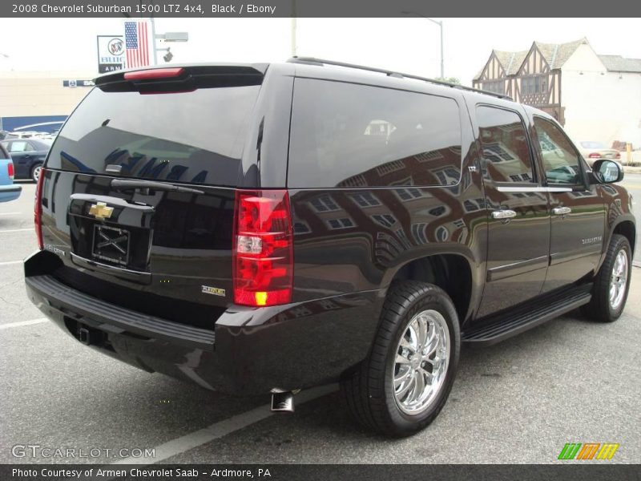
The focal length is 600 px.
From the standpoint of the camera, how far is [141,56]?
19.8 meters

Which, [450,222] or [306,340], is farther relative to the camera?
[450,222]

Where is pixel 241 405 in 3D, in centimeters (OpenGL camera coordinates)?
(-47, -98, -359)

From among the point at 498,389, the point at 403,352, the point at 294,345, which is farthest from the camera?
the point at 498,389

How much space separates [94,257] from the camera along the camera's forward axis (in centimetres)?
304

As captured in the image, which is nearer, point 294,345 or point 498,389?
point 294,345

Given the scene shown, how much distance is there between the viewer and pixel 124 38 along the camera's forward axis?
19969 mm

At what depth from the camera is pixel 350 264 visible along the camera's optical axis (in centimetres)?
277

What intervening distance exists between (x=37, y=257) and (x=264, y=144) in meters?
1.78

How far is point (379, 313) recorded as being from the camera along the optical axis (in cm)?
292

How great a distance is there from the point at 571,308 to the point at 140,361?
3287 millimetres

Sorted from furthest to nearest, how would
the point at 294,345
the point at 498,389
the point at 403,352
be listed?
the point at 498,389 → the point at 403,352 → the point at 294,345

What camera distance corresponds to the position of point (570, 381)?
4023 millimetres

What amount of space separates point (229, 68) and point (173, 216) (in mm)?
728

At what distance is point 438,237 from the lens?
3.25m

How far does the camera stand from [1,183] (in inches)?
434

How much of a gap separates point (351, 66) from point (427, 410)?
6.26 feet

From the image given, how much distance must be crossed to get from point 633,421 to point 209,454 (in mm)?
2384

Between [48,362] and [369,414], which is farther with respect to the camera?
[48,362]

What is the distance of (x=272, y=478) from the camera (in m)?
2.81

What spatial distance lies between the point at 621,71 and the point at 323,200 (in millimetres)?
72186

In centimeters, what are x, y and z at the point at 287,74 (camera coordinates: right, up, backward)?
(-15, 75, -273)

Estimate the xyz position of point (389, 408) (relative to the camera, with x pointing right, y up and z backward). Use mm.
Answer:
(349, -846, -3031)
